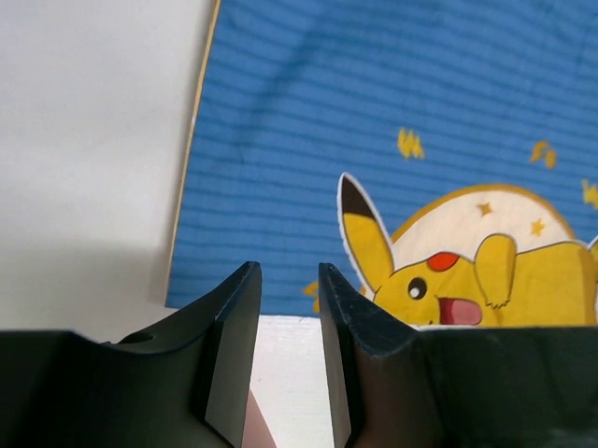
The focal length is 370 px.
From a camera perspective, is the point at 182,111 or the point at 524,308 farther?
the point at 524,308

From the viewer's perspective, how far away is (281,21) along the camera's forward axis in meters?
0.230

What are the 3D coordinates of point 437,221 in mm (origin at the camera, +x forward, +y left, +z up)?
(300, -112, 6)

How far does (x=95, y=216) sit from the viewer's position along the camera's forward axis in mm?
229

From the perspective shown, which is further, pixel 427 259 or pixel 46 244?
pixel 427 259

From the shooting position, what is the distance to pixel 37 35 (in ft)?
0.664

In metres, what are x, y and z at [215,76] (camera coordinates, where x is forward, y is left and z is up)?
(0.228, 0.054, 0.096)

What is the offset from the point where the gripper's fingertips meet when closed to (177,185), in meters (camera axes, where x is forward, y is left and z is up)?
(0.090, 0.076, 0.045)

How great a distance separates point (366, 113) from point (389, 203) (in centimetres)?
7.0

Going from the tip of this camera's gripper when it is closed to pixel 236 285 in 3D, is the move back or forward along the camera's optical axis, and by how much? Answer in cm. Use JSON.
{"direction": "back", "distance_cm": 3.5}

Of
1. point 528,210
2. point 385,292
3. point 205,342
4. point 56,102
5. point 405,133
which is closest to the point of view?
point 205,342

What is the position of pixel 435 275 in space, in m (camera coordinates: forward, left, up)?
(0.307, -0.113, -0.039)

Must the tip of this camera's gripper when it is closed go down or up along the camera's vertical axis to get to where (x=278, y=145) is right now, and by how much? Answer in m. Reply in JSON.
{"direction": "up", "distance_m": 0.074}

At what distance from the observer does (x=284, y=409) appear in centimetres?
30.0

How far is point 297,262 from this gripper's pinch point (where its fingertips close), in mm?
122

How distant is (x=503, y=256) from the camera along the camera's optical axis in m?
0.325

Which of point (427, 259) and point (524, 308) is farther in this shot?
point (524, 308)

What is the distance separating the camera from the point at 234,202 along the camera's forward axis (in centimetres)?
24.9

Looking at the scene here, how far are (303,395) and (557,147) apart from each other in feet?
1.005

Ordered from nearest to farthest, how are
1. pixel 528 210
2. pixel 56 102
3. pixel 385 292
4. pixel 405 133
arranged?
pixel 56 102 < pixel 405 133 < pixel 385 292 < pixel 528 210

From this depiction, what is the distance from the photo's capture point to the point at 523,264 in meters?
0.333

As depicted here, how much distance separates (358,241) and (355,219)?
1.7 cm

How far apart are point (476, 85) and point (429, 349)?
0.977 ft

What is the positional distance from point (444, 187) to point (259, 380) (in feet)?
0.701

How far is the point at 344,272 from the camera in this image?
28.4 cm

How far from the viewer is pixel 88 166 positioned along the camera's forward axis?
0.730 feet

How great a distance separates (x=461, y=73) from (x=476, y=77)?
0.015 metres
